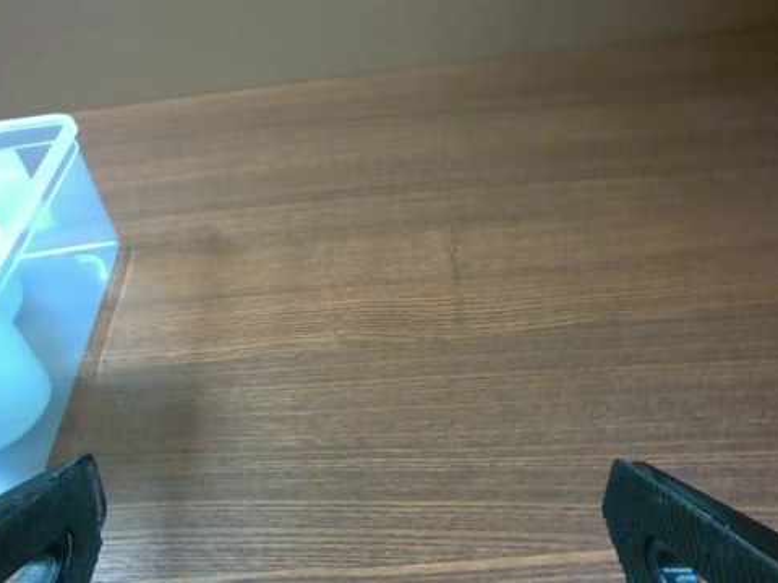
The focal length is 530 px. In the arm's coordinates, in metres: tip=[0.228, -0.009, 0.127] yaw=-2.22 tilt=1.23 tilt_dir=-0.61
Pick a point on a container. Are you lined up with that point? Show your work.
Container: at (67, 308)
Spot straight below the gripper: below the picture
Offset right in the picture ≈ -0.191 m
Offset up in the picture ≈ 0.169 m
Picture right, in the arm's axes = (cos(yaw), sin(yaw)) = (cos(-2.22), sin(-2.22)) = (-0.605, -0.797)
Picture up, in the arm's axes = (-sin(yaw), cos(yaw)) = (0.797, -0.605)
Move = offset right × picture right + offset up × picture up = -0.191 × (-0.605, -0.797) + 0.169 × (0.797, -0.605) = (0.250, 0.050) m
Goal = tip + move = (0.228, -0.009) + (0.250, 0.050) = (0.478, 0.041) m
Distance to move = √(0.250² + 0.050²) = 0.255 m
Lined up (within 0.02 m)? 0.255 ≥ 0.02, so no
